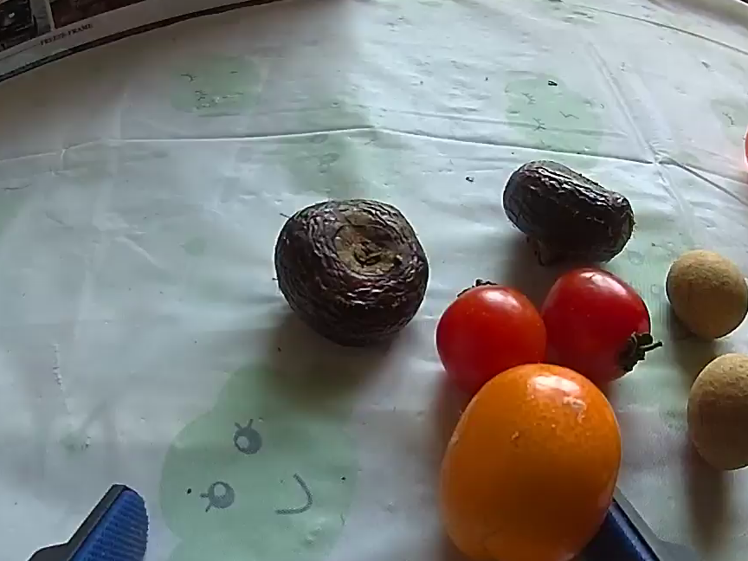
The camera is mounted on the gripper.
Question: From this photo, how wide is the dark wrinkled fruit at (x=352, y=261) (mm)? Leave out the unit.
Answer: 37

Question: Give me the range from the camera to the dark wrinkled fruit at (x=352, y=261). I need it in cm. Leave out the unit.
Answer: 12.8

